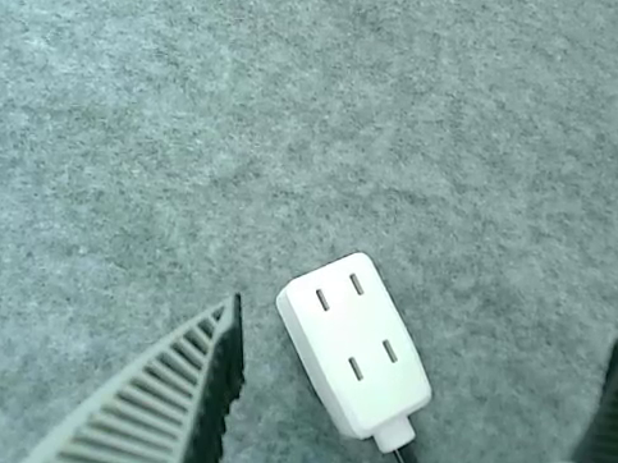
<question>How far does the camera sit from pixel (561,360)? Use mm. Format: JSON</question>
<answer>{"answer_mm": 173}</answer>
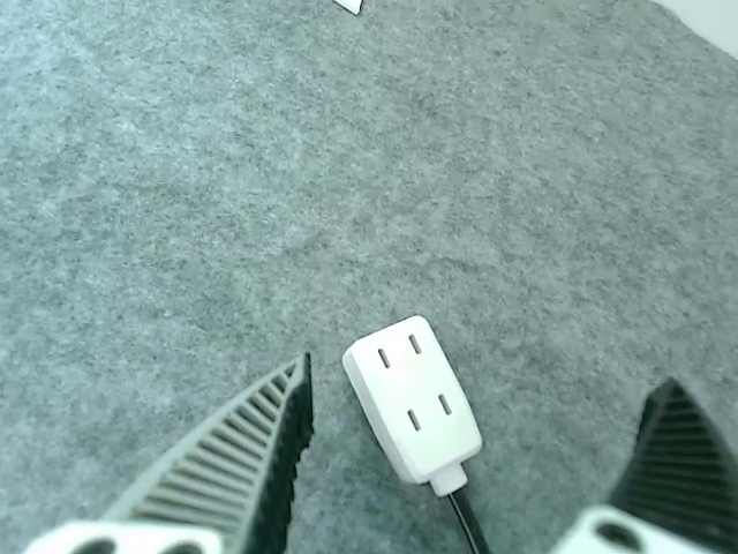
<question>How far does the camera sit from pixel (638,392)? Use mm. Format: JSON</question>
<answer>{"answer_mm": 174}</answer>
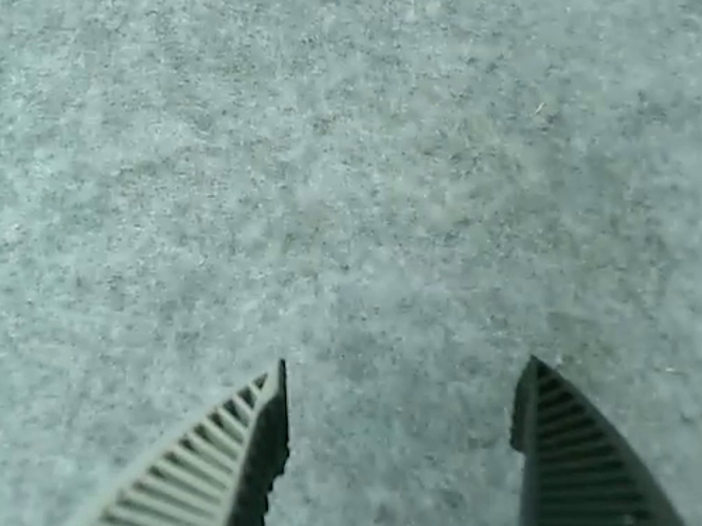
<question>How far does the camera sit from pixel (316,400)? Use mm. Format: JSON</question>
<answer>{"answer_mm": 143}</answer>
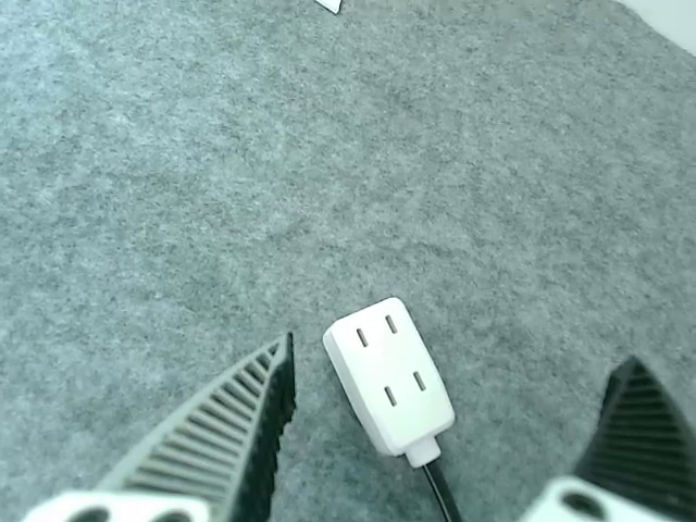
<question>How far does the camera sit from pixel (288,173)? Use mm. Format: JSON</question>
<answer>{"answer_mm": 170}</answer>
